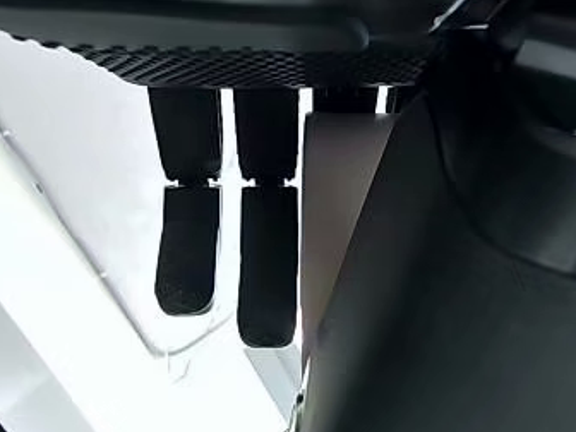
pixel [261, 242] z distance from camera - 0.150m
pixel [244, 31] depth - 0.060m
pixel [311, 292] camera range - 0.104m
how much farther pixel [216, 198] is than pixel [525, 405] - 0.082m
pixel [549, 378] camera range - 0.067m
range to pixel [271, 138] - 0.141m
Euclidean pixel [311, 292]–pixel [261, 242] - 0.048m
